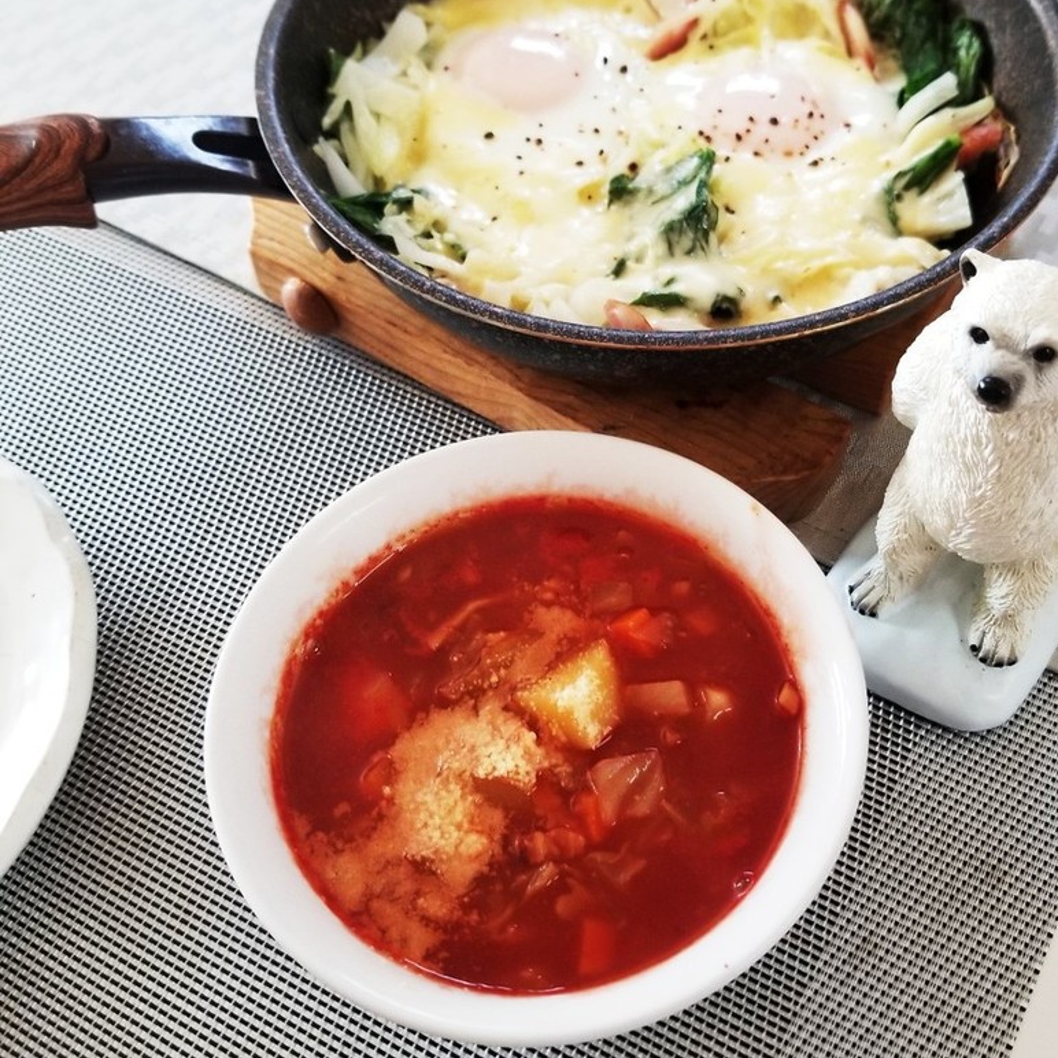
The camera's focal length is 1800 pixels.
The polar bear figurine vs the spot at pixel (21, 174): is the first one nearer the camera?
Answer: Yes.
Quick one: depth of the potato chunk at (577, 696) in centimeters? Answer in a sentence.
Answer: The scene depth at the potato chunk at (577, 696) is 34.1 centimeters.
Is the spot at pixel (768, 97) further back in the scene than the spot at pixel (492, 625)?
Answer: Yes.
how far away is the spot at pixel (23, 293) from the camera in this shot
Measure in centimeters. Answer in a sentence.
Answer: From the lens, the spot at pixel (23, 293) is about 45.5 centimeters away.
Give an estimate of the distance between the potato chunk at (577, 696) and the polar bear figurine at (1009, 443). Measure in centimeters. Answer in a sentence.
Answer: Measured in 3D, the distance from the potato chunk at (577, 696) to the polar bear figurine at (1009, 443) is 9.3 centimeters.
